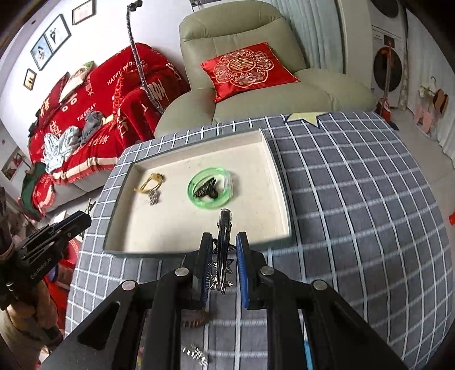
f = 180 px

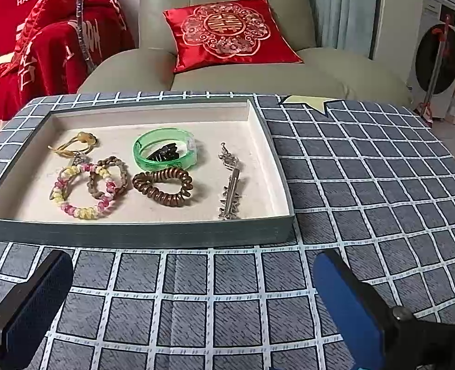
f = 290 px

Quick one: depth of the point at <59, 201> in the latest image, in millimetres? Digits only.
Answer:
252
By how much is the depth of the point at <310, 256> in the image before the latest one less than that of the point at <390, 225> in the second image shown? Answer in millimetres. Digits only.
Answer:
74
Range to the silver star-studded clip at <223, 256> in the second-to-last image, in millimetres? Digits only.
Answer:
117
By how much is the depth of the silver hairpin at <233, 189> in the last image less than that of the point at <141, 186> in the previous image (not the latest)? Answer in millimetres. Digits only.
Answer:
65
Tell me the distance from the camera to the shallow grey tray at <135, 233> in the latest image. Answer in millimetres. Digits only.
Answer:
215
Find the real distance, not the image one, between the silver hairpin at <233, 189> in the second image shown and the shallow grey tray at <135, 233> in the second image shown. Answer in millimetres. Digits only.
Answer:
105
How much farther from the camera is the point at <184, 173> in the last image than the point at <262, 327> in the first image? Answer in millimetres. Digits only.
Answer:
117
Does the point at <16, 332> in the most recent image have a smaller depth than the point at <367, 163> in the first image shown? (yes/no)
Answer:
Yes
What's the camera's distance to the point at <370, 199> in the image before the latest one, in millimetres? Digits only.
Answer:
195
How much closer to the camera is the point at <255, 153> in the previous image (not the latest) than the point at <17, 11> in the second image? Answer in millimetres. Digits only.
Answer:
692
